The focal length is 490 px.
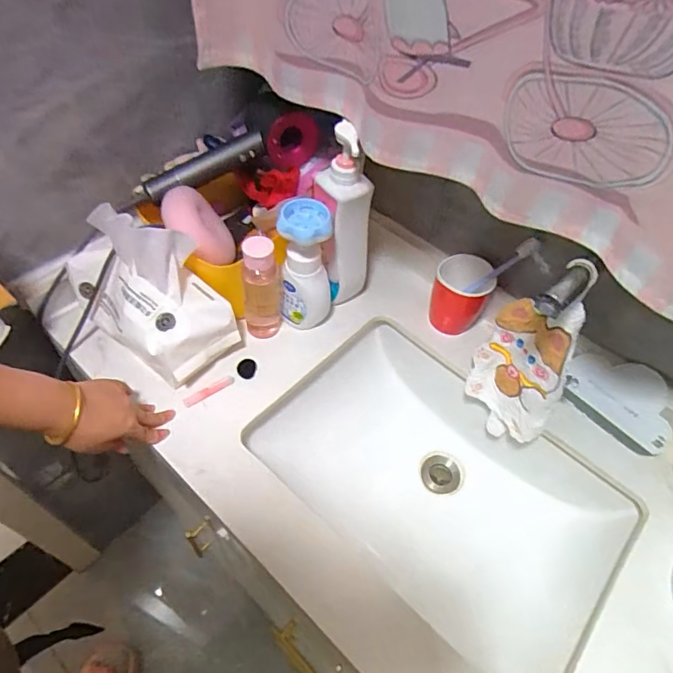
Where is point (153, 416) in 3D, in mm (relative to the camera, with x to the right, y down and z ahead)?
(-225, 98, 600)

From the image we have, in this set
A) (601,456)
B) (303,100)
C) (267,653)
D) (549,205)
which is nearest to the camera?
(549,205)

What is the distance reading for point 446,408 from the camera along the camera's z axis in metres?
0.780

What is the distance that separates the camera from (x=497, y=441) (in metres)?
0.749

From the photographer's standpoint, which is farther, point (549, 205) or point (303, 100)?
point (303, 100)

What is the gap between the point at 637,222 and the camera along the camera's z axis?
407 mm

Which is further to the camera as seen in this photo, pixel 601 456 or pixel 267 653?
pixel 267 653

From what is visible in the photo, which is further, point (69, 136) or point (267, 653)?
point (267, 653)

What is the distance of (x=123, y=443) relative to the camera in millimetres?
570

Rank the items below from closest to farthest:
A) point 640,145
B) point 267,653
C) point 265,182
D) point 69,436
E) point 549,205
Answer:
1. point 640,145
2. point 549,205
3. point 69,436
4. point 265,182
5. point 267,653

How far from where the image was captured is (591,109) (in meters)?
0.378

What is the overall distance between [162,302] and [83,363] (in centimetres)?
17.3

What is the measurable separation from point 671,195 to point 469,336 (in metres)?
0.388

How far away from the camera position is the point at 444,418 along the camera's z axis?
78.1cm

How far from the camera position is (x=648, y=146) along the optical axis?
0.376 m

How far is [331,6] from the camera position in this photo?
485mm

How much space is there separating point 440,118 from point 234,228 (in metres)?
0.462

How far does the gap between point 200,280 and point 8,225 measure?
0.250 metres

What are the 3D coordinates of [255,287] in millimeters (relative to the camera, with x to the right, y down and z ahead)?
(-105, -63, 633)

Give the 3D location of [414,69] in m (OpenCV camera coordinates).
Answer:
(0.069, -0.237, 0.436)

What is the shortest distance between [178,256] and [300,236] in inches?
6.21

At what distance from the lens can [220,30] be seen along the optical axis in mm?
603

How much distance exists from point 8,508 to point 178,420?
586 mm
